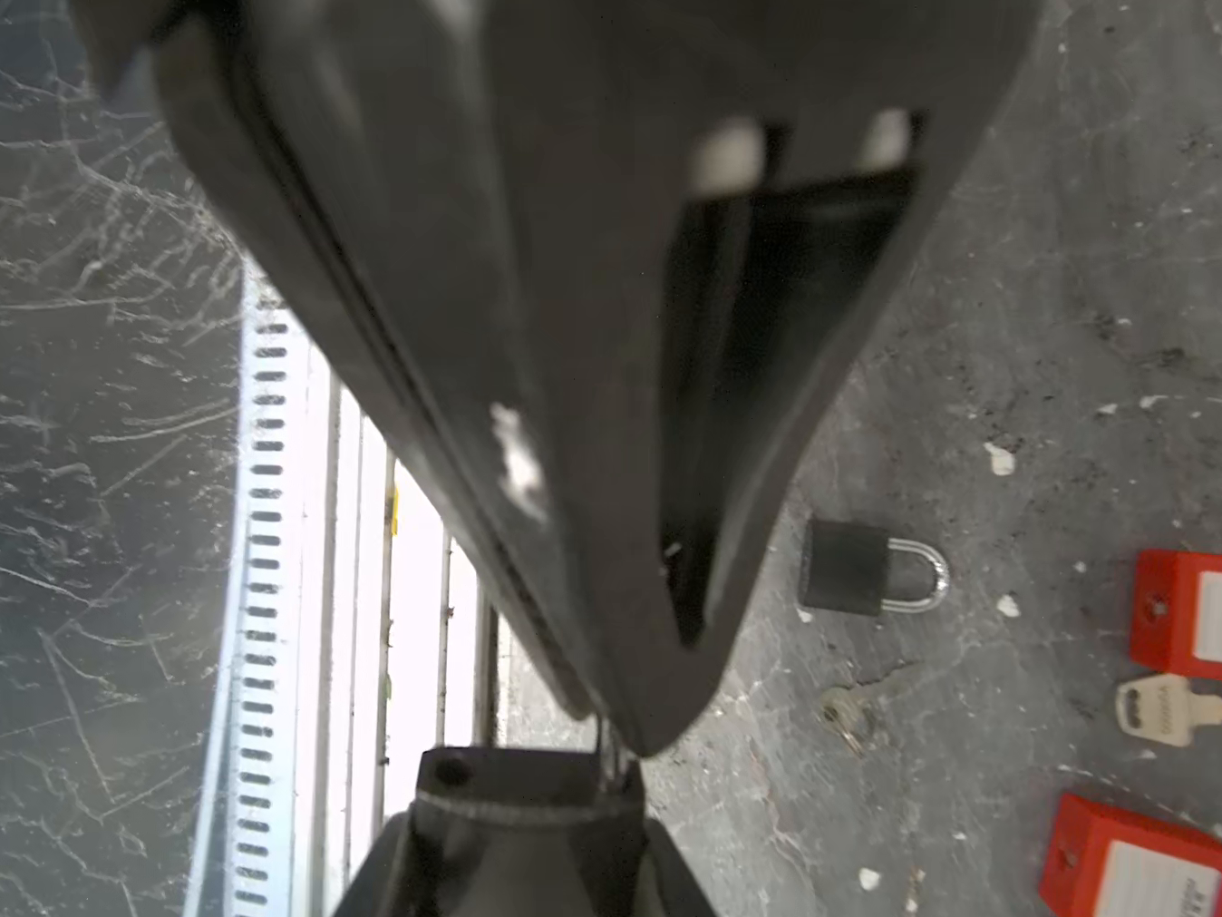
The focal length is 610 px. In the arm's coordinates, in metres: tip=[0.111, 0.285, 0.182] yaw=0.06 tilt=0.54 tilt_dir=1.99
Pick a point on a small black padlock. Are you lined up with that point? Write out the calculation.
Small black padlock: at (520, 791)
Where the gripper would land: (517, 844)
Offset right in the picture ≈ 0.002 m
Offset up in the picture ≈ 0.012 m
Picture right, in the arm's axes = (cos(yaw), sin(yaw)) = (cos(0.06), sin(0.06)) = (0.998, 0.060)
Picture up, in the arm's axes = (-sin(yaw), cos(yaw)) = (-0.060, 0.998)
Move = offset right * picture right + offset up * picture up = 0.002 * (0.998, 0.060) + 0.012 * (-0.060, 0.998) = (0.001, 0.012) m
Goal = tip + move = (0.111, 0.285) + (0.001, 0.012) = (0.112, 0.297) m
Distance to move = sqrt(0.001^2 + 0.012^2) = 0.012 m
Lined up (within 0.02 m)? 0.012 < 0.02, so yes
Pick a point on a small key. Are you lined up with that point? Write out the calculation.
Small key: at (847, 714)
Where the gripper would land: (517, 844)
Offset right in the picture ≈ 0.097 m
Offset up in the picture ≈ -0.026 m (measured parallel to the ground, though from here the point appears above the landing spot)
Picture right, in the arm's axes = (cos(yaw), sin(yaw)) = (cos(0.06), sin(0.06)) = (0.998, 0.060)
Picture up, in the arm's axes = (-sin(yaw), cos(yaw)) = (-0.060, 0.998)
Move = offset right * picture right + offset up * picture up = 0.097 * (0.998, 0.060) + (-0.026) * (-0.060, 0.998) = (0.098, -0.020) m
Goal = tip + move = (0.111, 0.285) + (0.098, -0.020) = (0.209, 0.265) m
Distance to move = sqrt(0.098^2 + (-0.020)^2) = 0.100 m
Lined up (within 0.02 m)? 0.100 >= 0.02, so no
